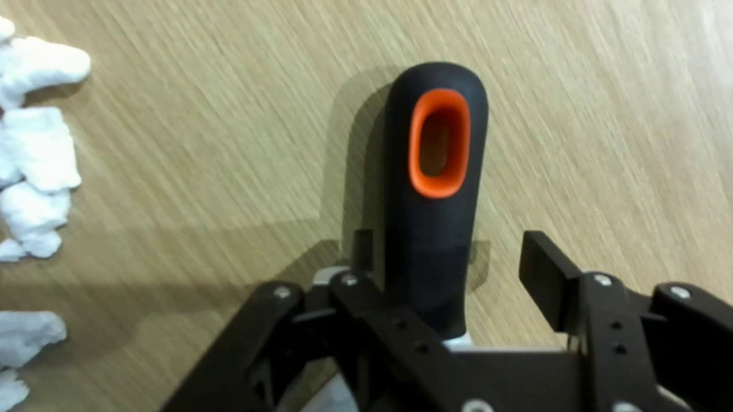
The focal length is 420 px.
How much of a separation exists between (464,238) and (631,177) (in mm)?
84

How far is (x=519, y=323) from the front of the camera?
0.208 m

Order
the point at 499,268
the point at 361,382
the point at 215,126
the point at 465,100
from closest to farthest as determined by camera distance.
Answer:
1. the point at 361,382
2. the point at 465,100
3. the point at 215,126
4. the point at 499,268

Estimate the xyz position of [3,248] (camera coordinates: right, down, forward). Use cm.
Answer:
(-15.9, 1.8, 18.2)

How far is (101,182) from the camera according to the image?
0.583ft

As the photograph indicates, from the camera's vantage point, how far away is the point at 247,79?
16.6cm

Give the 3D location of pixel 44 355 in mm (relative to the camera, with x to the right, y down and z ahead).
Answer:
(-159, 72, 205)

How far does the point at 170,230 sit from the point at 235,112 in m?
0.061

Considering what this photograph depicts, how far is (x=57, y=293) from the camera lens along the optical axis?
19.4 cm

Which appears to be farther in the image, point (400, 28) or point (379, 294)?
point (400, 28)

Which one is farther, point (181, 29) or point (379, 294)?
point (181, 29)

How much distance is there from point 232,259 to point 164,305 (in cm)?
4.1

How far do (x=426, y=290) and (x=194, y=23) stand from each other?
13.6 cm

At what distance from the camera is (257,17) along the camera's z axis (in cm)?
15.9

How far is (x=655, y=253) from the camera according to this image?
0.198 m

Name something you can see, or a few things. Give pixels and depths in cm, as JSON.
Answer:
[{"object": "black tool handle", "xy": [434, 234], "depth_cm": 16.1}]

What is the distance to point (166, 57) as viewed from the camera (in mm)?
162

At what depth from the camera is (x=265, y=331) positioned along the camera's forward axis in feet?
0.322
